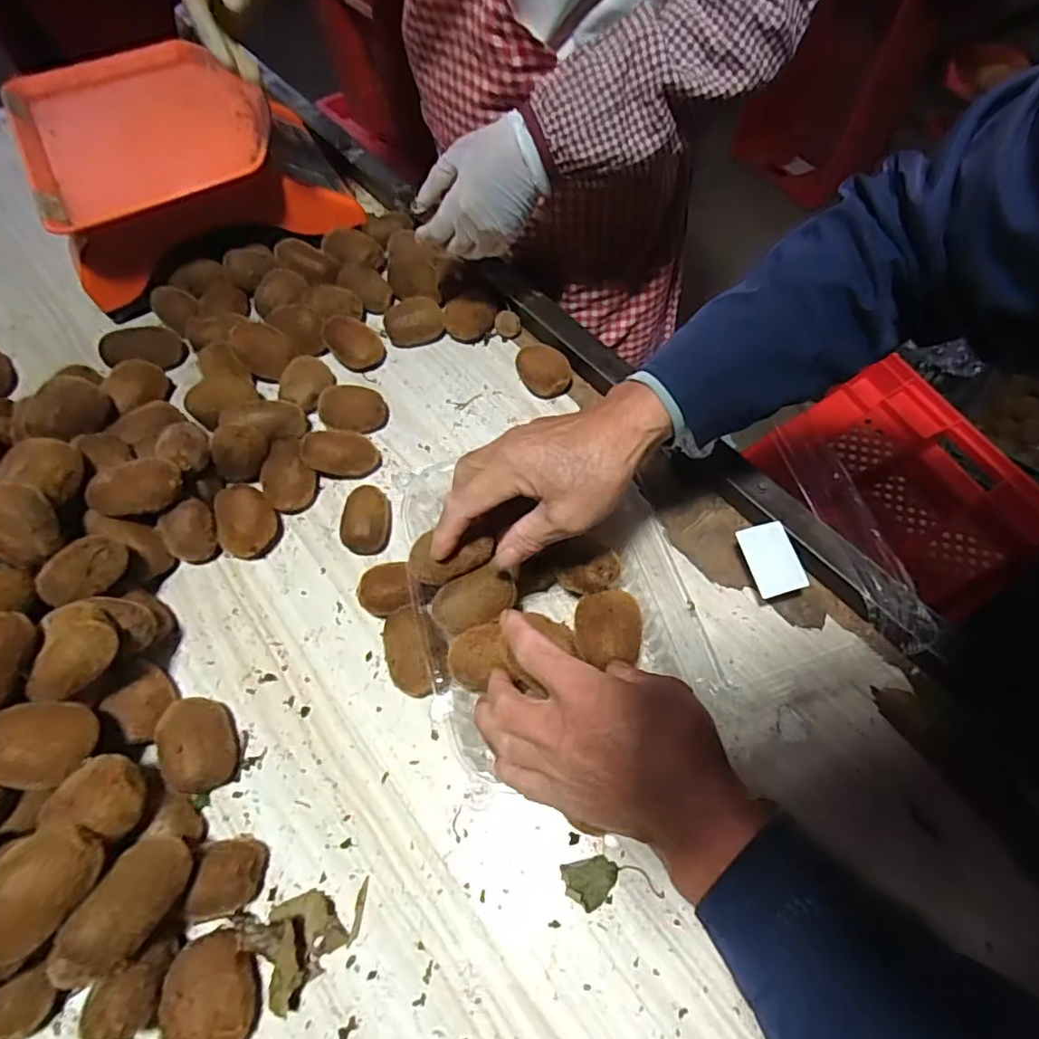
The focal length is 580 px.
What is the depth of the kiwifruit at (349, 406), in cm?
54.7
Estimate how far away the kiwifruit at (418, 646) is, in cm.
43.7
